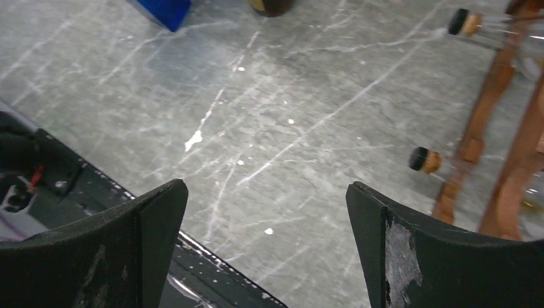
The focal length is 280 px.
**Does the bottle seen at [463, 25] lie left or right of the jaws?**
Right.

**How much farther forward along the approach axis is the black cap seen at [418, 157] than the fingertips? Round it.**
5 in.

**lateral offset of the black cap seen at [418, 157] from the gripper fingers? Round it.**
Right by 7 in.

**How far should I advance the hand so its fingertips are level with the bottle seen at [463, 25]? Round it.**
9 in.

